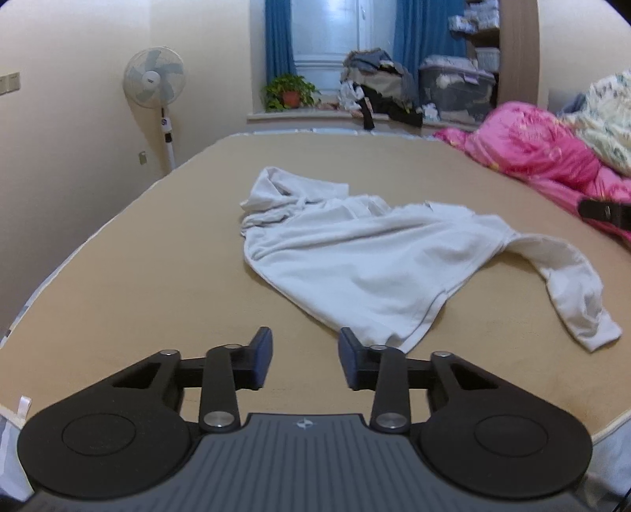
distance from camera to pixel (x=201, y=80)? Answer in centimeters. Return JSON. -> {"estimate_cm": 165.8}
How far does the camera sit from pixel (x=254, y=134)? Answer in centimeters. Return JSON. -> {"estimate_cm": 135.5}
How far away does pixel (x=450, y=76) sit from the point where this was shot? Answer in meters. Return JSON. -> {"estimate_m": 1.621}
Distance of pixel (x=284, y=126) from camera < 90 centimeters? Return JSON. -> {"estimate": false}
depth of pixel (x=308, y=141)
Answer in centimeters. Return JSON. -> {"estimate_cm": 120.4}
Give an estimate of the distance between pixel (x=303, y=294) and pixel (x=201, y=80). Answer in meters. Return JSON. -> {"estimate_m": 2.025}
